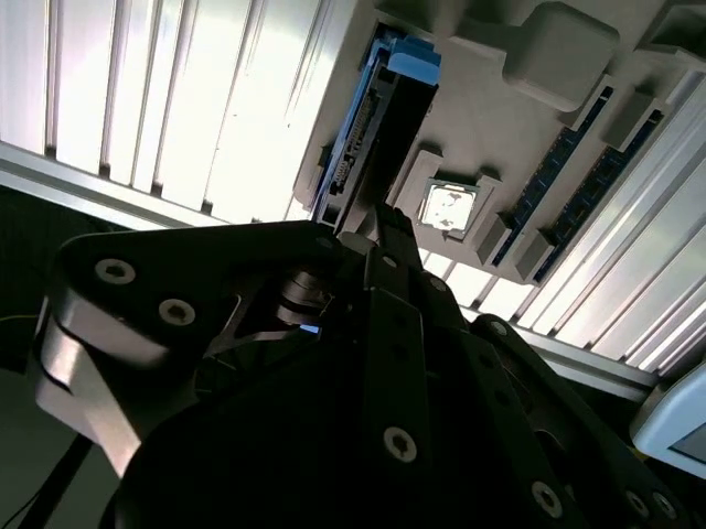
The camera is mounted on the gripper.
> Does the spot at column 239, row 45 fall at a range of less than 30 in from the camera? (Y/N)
Y
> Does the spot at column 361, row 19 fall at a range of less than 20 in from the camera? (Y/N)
Y
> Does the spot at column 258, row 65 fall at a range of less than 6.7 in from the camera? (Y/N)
N
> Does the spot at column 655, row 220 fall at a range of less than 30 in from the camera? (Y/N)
Y
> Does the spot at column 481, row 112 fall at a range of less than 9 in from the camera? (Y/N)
N
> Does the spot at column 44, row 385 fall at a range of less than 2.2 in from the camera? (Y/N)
N
